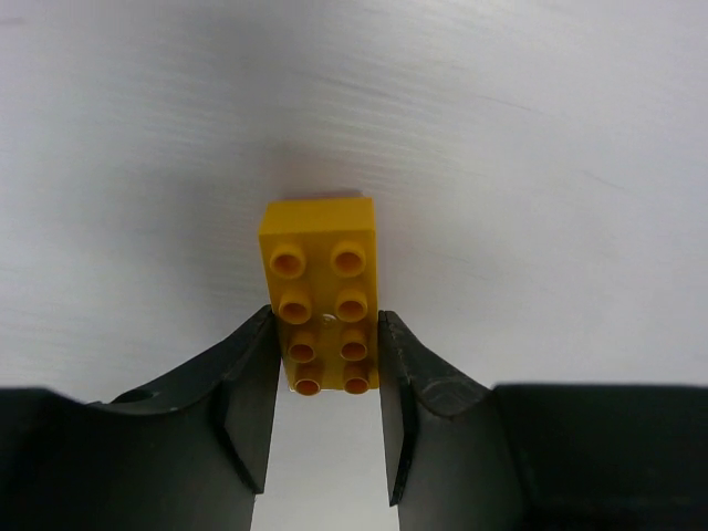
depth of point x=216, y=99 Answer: 116 millimetres
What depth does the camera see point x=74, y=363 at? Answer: 164 millimetres
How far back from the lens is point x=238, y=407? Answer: 87 millimetres
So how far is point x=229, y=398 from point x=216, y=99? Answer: 80 millimetres
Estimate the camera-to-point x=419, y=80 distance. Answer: 120 millimetres
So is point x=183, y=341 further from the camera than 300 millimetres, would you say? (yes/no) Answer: no
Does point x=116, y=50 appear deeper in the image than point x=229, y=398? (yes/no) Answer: yes
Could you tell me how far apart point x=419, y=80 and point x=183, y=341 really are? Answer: 122 millimetres
